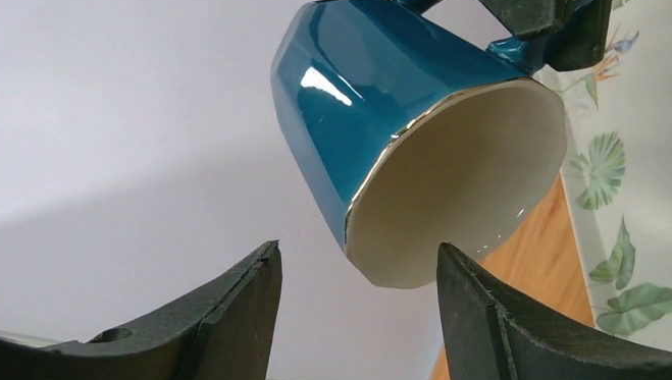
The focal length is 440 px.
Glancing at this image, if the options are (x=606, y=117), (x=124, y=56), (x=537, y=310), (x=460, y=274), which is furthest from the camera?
(x=124, y=56)

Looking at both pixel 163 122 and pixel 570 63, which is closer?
pixel 570 63

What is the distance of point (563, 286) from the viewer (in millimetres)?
389

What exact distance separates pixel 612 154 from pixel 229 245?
46.9 centimetres

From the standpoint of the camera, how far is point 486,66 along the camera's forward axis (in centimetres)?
11.6

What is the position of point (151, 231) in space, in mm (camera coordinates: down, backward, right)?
(57, -614, -250)

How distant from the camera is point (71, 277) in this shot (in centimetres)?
63.5

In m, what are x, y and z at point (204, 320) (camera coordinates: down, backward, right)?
(0.024, -0.083, -0.025)

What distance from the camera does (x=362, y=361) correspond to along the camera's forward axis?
66.3 cm

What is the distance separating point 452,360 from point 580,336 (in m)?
0.054

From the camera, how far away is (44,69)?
1.842 ft

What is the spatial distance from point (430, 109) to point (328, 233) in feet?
1.659

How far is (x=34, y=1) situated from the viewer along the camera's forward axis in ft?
1.778

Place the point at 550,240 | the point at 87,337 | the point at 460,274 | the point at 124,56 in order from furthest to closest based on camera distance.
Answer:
1. the point at 87,337
2. the point at 124,56
3. the point at 550,240
4. the point at 460,274

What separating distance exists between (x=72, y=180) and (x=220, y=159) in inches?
7.82

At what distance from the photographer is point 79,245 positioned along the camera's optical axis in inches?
24.49

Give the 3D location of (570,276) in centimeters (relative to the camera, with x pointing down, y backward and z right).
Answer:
(7.8, -38.2, 21.1)

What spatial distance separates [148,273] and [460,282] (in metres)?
0.602

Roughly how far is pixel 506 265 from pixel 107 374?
0.510 meters

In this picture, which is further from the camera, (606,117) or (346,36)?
(606,117)

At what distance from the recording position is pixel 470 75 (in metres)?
0.114

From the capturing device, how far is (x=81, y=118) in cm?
57.6

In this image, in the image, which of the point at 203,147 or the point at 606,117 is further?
the point at 203,147
